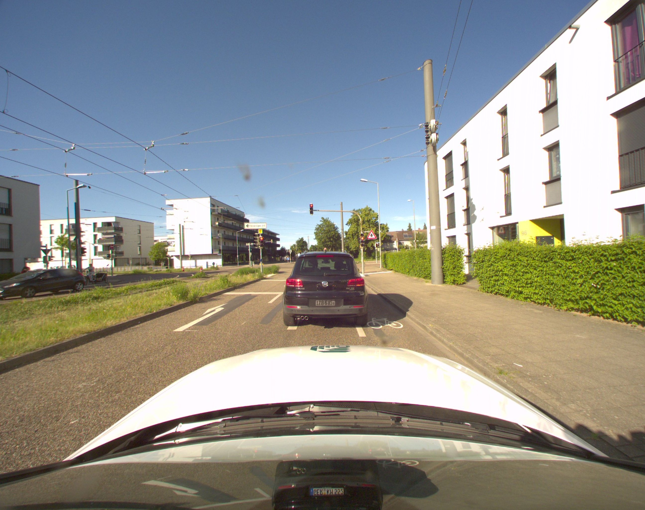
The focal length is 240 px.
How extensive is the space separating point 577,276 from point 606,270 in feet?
2.09

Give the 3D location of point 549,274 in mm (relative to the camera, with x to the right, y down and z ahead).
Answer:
(5318, 483, 5772)

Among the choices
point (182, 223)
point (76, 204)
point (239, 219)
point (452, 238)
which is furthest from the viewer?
point (239, 219)

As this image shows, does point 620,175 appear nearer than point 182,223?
Yes

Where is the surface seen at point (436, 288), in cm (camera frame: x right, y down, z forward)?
(427, 134, 940)

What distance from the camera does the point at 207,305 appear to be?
298 inches

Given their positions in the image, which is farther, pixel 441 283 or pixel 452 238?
pixel 452 238

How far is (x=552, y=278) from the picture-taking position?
5.69 metres

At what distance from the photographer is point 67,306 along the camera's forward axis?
8581 millimetres

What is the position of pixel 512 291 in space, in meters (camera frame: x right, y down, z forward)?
(5.42, 1.11, 7.07)

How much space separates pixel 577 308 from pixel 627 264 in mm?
1761

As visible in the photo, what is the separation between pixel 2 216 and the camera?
63.9 ft

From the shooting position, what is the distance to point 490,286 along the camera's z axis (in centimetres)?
790

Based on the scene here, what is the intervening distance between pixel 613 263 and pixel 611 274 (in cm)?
20

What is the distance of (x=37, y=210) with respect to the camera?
72.1ft

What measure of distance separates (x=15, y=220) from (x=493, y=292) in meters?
34.3

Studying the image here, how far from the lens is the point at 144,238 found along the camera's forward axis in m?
67.9

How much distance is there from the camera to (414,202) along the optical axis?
3144 centimetres

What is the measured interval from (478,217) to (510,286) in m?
8.25

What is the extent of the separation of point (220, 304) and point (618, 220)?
12.7 meters

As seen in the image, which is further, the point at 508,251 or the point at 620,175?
the point at 620,175

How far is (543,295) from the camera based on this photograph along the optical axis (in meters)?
6.00

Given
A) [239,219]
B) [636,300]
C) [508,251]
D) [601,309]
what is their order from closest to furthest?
1. [636,300]
2. [601,309]
3. [508,251]
4. [239,219]
